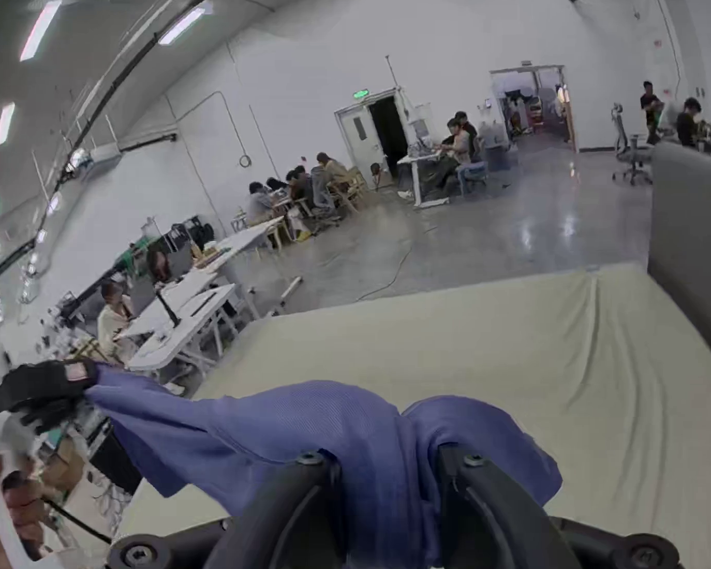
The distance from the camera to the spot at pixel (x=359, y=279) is 9 ft.
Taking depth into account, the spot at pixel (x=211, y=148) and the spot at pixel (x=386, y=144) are 16 ft apart.
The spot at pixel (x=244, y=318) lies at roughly 9 ft from the camera.
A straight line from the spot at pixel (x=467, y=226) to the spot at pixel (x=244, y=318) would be 8 ft long.
